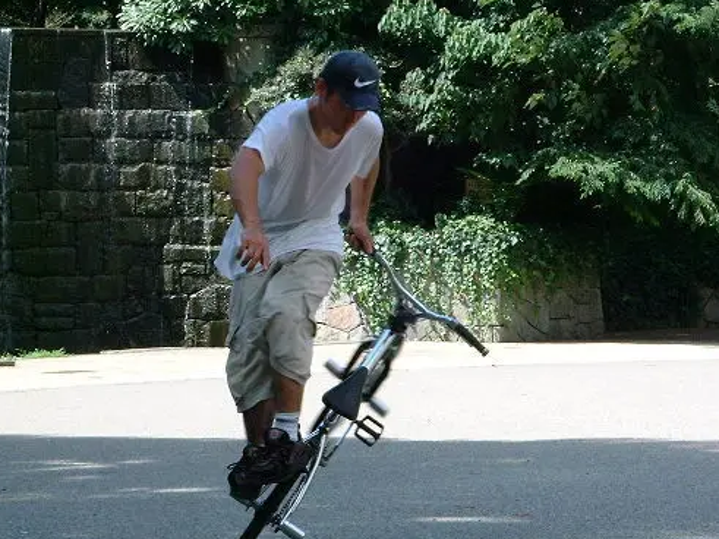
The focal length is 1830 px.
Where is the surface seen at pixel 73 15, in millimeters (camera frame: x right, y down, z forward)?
(-4807, -4277, 30675)

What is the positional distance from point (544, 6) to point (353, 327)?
4.08m

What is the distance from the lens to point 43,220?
816 inches

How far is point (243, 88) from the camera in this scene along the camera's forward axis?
68.9 feet

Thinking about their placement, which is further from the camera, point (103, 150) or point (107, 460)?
point (103, 150)

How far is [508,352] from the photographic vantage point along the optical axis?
18.1 metres

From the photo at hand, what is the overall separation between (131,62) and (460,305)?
4.77 m

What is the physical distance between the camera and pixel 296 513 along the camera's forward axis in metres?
7.39

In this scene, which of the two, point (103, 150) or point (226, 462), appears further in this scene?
point (103, 150)

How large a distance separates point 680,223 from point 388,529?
14.3 m

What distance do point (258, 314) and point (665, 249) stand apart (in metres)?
17.3

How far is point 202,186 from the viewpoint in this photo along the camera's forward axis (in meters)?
21.2

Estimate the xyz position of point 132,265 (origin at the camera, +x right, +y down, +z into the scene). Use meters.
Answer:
(-2.62, -0.04, 21.03)

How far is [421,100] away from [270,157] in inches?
560

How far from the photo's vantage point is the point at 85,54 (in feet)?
68.5

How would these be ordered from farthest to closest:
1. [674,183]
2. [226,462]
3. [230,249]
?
[674,183] > [226,462] > [230,249]

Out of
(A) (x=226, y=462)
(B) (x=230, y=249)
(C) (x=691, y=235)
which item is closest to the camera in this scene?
(B) (x=230, y=249)

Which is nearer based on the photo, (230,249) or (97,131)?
(230,249)

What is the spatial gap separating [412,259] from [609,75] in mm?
2949

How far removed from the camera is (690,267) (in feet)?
75.0

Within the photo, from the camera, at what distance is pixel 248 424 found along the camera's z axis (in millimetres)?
6051

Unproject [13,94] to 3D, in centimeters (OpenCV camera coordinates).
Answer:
(-393, -199, 2071)

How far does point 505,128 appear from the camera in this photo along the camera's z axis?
19.9 metres
